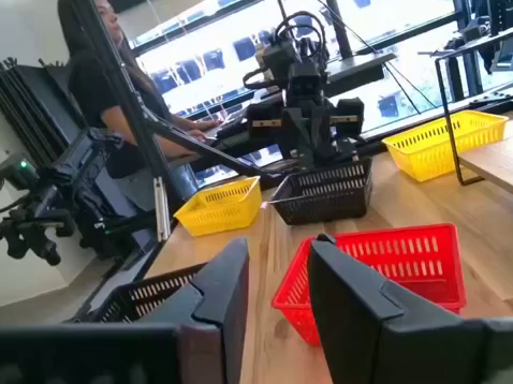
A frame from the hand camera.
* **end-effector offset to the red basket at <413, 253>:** right 0.155 m, down 0.123 m and forward 0.209 m
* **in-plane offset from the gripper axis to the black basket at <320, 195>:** right 0.097 m and down 0.130 m
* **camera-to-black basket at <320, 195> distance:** 0.518 m
